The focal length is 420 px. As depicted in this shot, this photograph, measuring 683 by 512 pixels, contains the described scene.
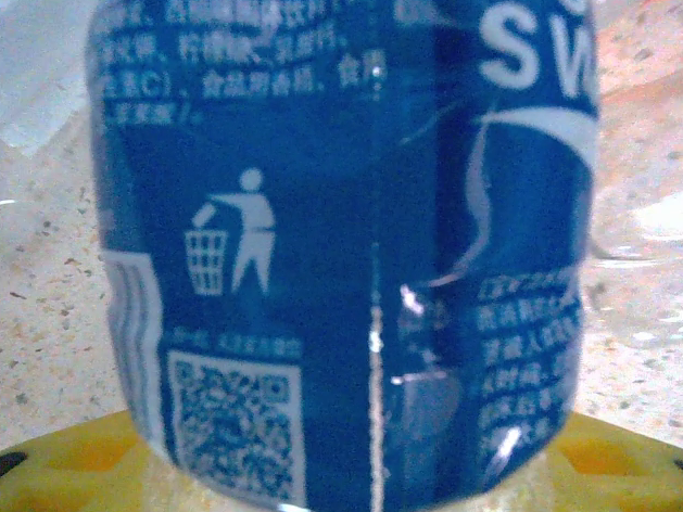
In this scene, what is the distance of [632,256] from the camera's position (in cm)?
14.7

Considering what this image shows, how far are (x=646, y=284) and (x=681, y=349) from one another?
1.14 inches

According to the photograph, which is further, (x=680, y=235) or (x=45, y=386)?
(x=680, y=235)

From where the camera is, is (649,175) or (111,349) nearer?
(111,349)

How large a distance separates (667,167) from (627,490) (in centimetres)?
13.5

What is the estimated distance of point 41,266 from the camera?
0.111 metres

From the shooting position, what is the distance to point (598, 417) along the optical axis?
0.480 feet

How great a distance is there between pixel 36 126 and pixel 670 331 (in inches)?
8.35

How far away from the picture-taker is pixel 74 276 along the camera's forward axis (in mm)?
113

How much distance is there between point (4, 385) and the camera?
4.36 inches

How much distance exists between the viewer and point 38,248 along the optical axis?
11.1cm

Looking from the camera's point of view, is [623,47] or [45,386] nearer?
[45,386]

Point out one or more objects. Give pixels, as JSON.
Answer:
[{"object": "blue-labelled bottle", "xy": [340, 246]}]

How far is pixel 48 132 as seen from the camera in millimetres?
110

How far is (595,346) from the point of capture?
145 millimetres

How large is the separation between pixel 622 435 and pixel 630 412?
10.2 cm

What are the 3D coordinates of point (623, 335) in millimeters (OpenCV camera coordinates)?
(99, 28, 147)

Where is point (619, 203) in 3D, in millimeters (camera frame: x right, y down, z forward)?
(96, -18, 145)
